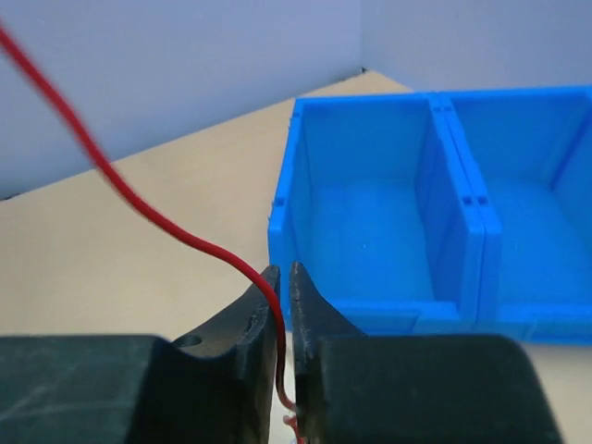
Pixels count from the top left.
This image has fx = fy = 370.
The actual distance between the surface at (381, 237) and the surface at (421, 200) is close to 2.4 inches.
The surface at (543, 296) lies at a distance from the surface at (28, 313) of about 19.6 inches.
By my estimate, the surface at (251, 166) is 20.1 inches from the camera.
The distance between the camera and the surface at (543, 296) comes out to 12.7 inches.
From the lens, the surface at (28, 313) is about 14.5 inches away.
